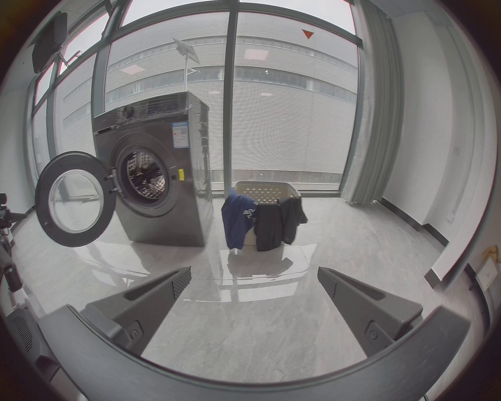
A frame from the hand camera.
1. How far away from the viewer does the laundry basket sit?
36.8 inches
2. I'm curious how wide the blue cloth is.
6.9 inches
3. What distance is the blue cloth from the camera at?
26.3 inches
